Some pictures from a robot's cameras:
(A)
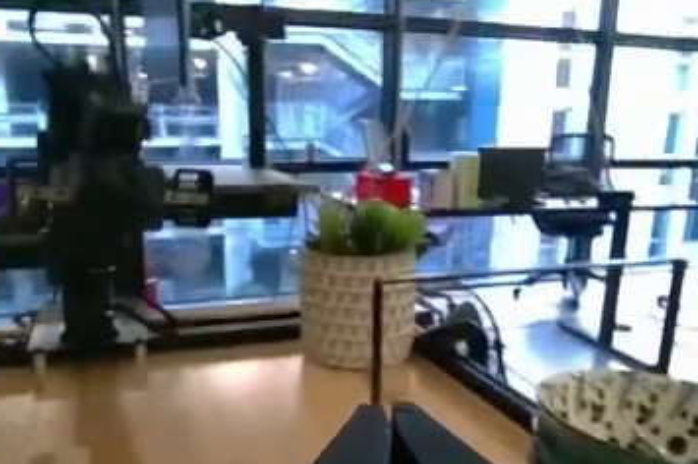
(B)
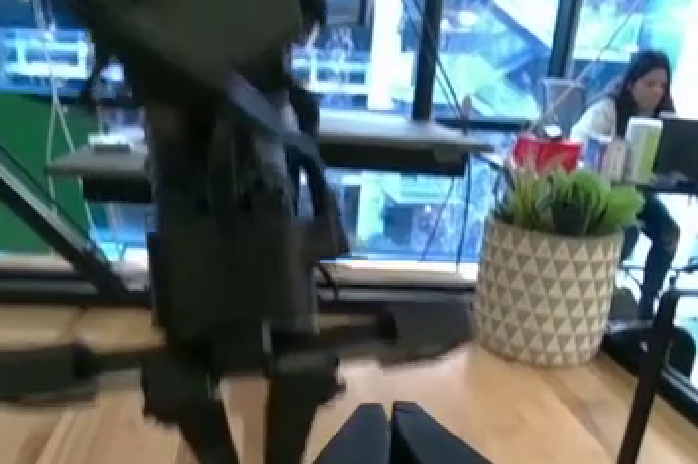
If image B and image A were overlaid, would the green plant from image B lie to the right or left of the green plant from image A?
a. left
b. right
b
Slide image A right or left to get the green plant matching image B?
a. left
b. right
b
